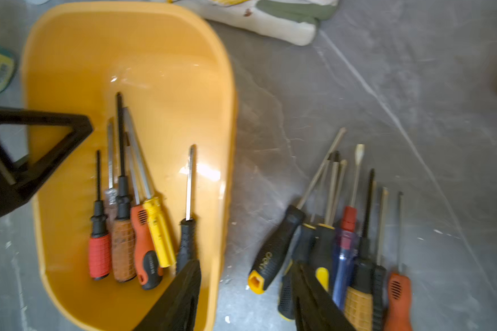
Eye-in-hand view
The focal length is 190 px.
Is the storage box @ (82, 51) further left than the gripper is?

yep

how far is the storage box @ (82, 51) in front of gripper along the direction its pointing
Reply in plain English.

The remaining forward travel before the fingers are even with the storage box @ (82, 51) is 0.124 m.

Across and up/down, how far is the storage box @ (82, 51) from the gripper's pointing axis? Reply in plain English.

Aligning the claw with the storage box @ (82, 51) in the gripper's frame takes 0.137 m to the left and 0.095 m up.

